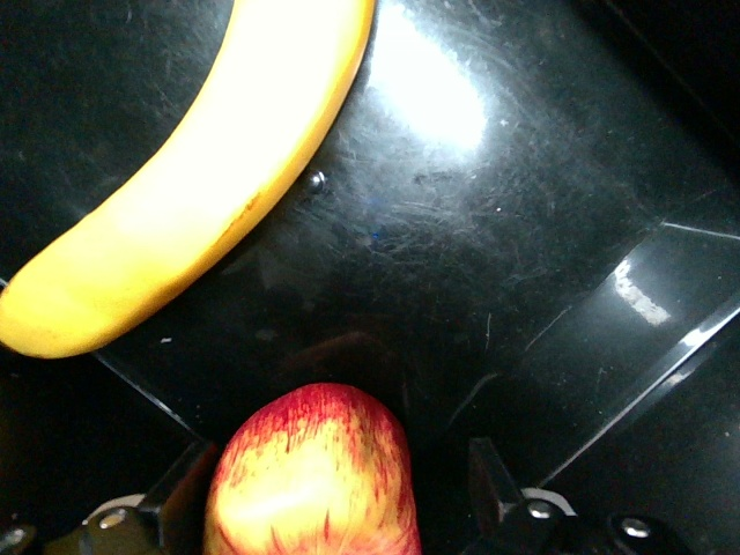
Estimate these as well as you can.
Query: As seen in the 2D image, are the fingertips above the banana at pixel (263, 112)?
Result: no
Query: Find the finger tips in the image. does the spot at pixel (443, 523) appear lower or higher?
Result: lower
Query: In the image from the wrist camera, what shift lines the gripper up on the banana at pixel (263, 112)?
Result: left: 20 mm, up: 112 mm
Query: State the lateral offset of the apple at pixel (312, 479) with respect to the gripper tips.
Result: left: 6 mm
